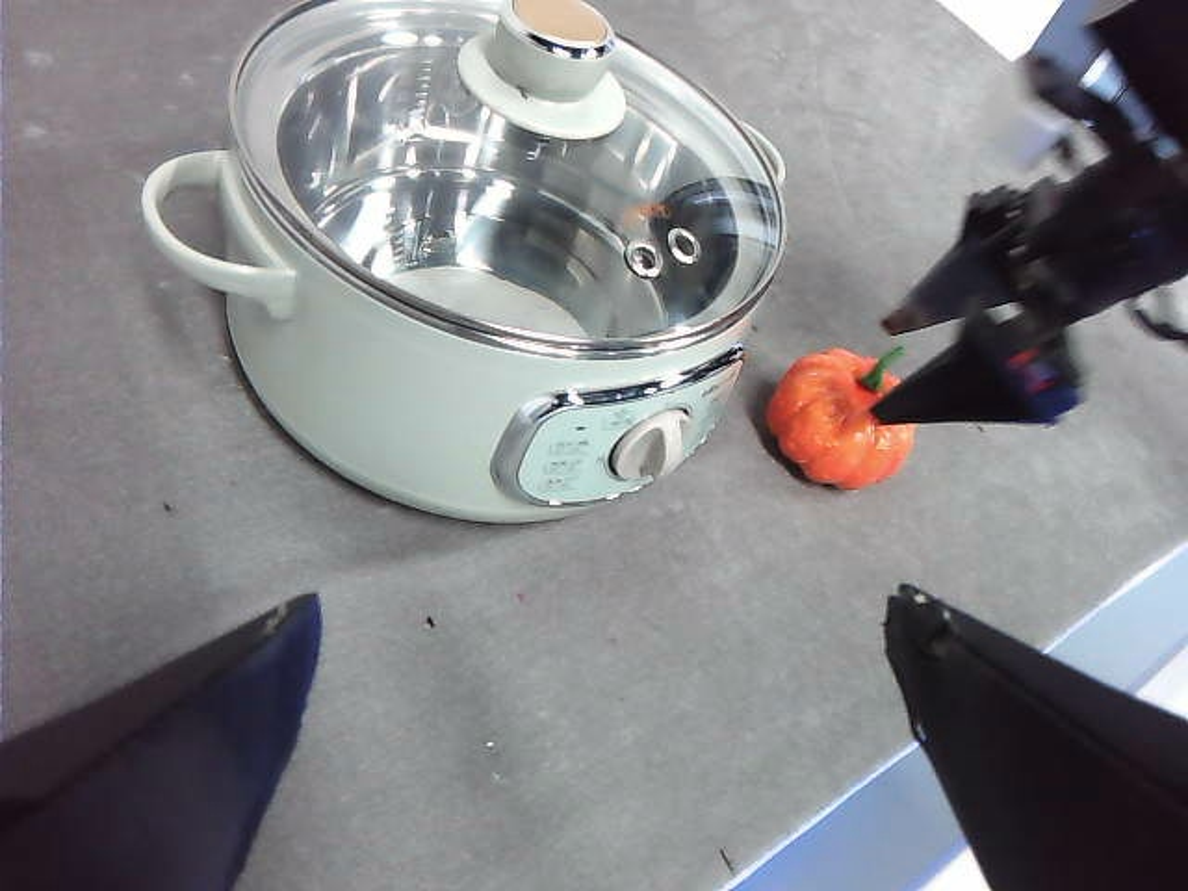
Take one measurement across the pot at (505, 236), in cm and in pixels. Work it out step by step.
True size: about 24.4 cm
Edges: (238, 70), (711, 427)
Apparent size = sqrt((711 - 238)^2 + (427 - 70)^2) = 593 px
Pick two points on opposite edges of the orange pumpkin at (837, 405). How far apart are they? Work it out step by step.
True size: about 8.2 cm
Edges: (828, 349), (851, 489)
Apparent size = sqrt((851 - 828)^2 + (489 - 349)^2) = 142 px
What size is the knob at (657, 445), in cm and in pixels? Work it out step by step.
True size: about 3.4 cm
Edges: (611, 469), (684, 432)
Apparent size = sqrt((684 - 611)^2 + (469 - 432)^2) = 82 px
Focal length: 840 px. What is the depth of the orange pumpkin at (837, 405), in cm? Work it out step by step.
Depth = focal length * true size / apparent size = 840 * 8.2 / 142 = 48.5 cm
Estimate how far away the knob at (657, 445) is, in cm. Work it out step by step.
Depth = focal length * true size / apparent size = 840 * 3.4 / 82 = 34.8 cm
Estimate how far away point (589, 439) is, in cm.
33.3
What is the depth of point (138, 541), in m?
0.354
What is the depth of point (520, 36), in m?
0.316
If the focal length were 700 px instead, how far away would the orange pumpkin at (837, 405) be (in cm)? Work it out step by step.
Depth = focal length * true size / apparent size = 700 * 8.2 / 142 = 40.4 cm
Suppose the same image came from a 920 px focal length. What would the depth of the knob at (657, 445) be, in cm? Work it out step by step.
Depth = focal length * true size / apparent size = 920 * 3.4 / 82 = 38.1 cm
